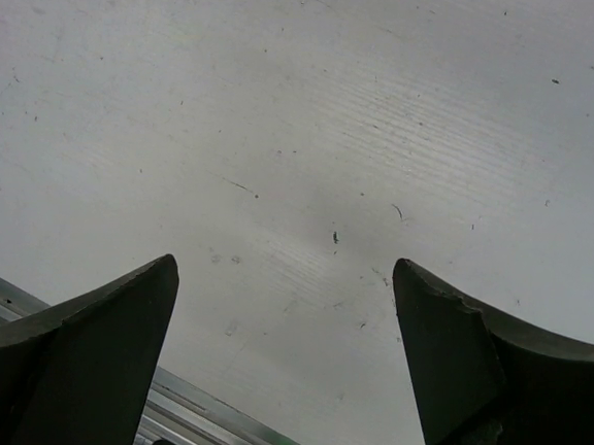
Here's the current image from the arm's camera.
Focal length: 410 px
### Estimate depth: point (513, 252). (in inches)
10.0 in.

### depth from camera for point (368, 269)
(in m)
0.274 m.

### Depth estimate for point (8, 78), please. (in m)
0.309 m.

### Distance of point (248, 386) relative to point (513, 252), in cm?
20.8 cm.

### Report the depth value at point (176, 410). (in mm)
316 mm.

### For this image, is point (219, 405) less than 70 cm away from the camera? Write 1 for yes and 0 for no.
1

